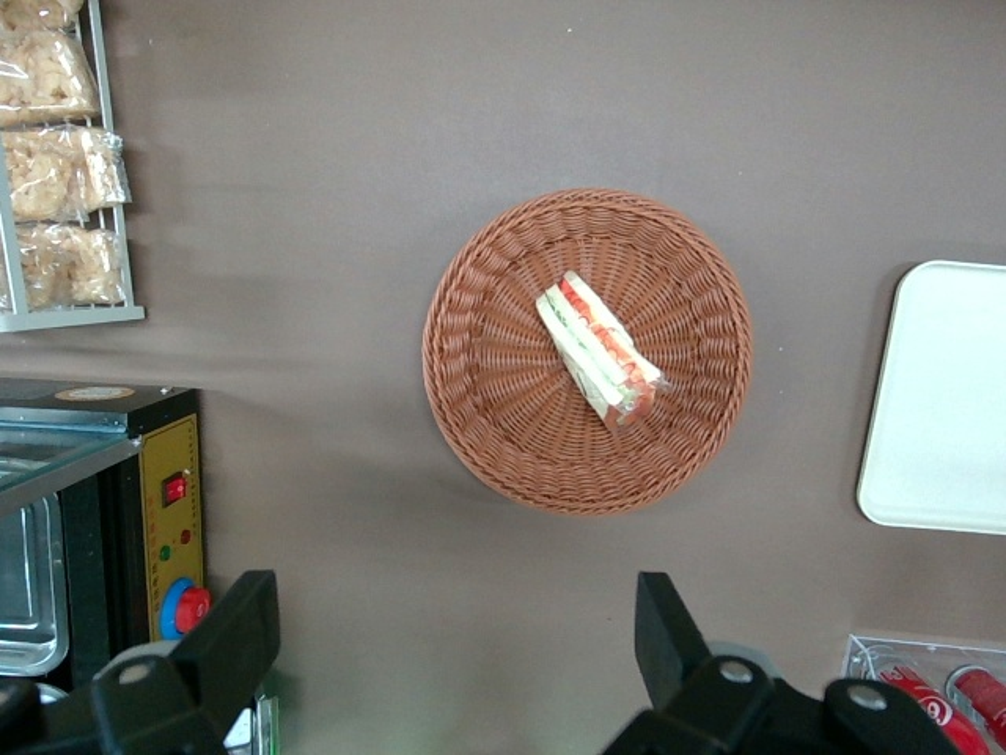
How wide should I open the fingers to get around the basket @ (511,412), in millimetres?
289 millimetres.
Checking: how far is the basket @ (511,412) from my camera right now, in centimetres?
59.4 centimetres.
